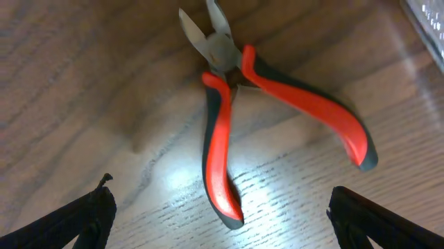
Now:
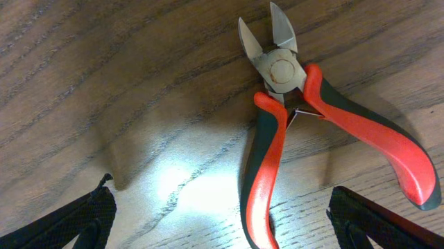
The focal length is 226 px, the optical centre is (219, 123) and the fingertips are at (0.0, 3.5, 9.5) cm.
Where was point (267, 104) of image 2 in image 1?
[212, 82]
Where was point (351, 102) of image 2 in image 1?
[287, 77]
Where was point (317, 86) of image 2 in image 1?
[251, 65]
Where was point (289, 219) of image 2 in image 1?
[252, 189]
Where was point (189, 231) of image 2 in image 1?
[164, 203]
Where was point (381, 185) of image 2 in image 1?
[329, 153]
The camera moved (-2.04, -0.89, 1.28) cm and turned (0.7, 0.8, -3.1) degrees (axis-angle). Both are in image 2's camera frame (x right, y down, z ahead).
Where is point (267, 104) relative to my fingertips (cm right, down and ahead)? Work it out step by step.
Match in image 1: (212, 82)
Lens distortion: small
Without the rotation = (212, 82) rotated by (-0.7, -0.8, 3.1) degrees = (211, 84)
Shift in x = 211 - 267 = -56 px
Pixels from centre = 211 - 219 = -8 px
Depth = (focal length * move right - pixels from centre * move ahead) / shift = (226 * (-2.04) - (-8) * 1.28) / (-56) = (-461.04 - (-10.24)) / (-56) = -450.8 / (-56) = 8.1 cm
Right of the camera = (x - centre x) * depth / focal length = (267 - 219) * 8.1 / 226 = 1.7 cm
Down from the camera = (y - centre y) * depth / focal length = (104 - 123) * 8.1 / 226 = -0.7 cm
Offset = (right, down, depth) - fingertips = (1.7, -0.7, 8.1) - (0.0, 3.5, 9.5) = (1.7, -4.2, -1.4) cm
If I closed now, would that point be between the fingertips? no
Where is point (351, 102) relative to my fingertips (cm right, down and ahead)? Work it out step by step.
Match in image 1: (287, 77)
Lens distortion: small
Without the rotation = (287, 77) rotated by (-0.7, -0.8, 3.1) degrees = (286, 84)
Shift in x = 286 - 351 = -65 px
Pixels from centre = 286 - 219 = 67 px
Depth = (focal length * move right - pixels from centre * move ahead) / shift = (226 * (-2.04) - 67 * 1.28) / (-65) = (-461.04 - 85.76) / (-65) = -546.8 / (-65) = 8.4 cm
Right of the camera = (x - centre x) * depth / focal length = (351 - 219) * 8.4 / 226 = 4.9 cm
Down from the camera = (y - centre y) * depth / focal length = (102 - 123) * 8.4 / 226 = -0.8 cm
Offset = (right, down, depth) - fingertips = (4.9, -0.8, 8.4) - (0.0, 3.5, 9.5) = (4.9, -4.3, -1.1) cm
If I closed now, would that point be between the fingertips? no
